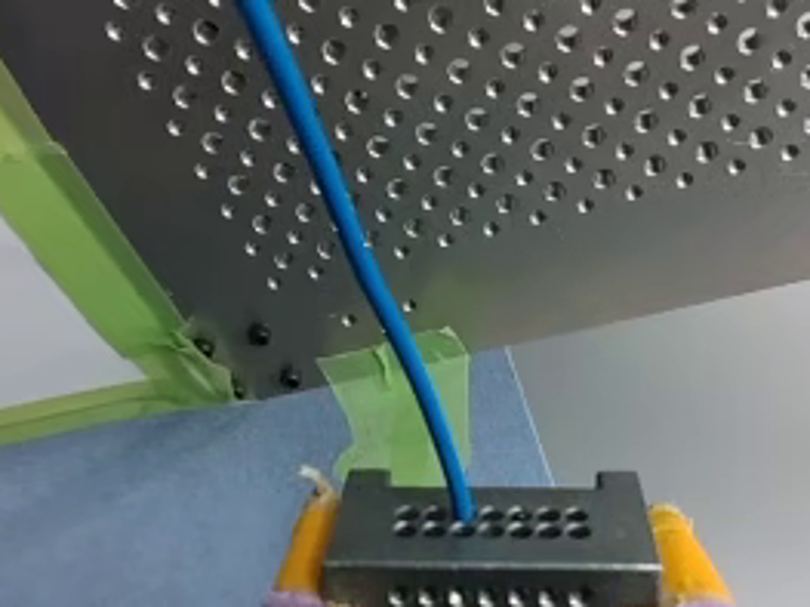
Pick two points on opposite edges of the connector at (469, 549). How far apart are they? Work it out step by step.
Physical size ≈ 4.0 cm
Endpoints: (331, 548), (657, 552)
Apparent size = √((657 - 331)² + (552 - 548)²) = 326 px
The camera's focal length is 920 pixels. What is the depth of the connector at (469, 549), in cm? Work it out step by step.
Depth = focal length · physical size / apparent size = 920 · 4.0 / 326 = 11.3 cm
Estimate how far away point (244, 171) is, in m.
0.368
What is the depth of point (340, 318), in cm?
42.6
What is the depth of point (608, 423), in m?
0.874
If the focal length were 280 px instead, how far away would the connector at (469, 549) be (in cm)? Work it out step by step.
Depth = focal length · physical size / apparent size = 280 · 4.0 / 326 = 3.4 cm
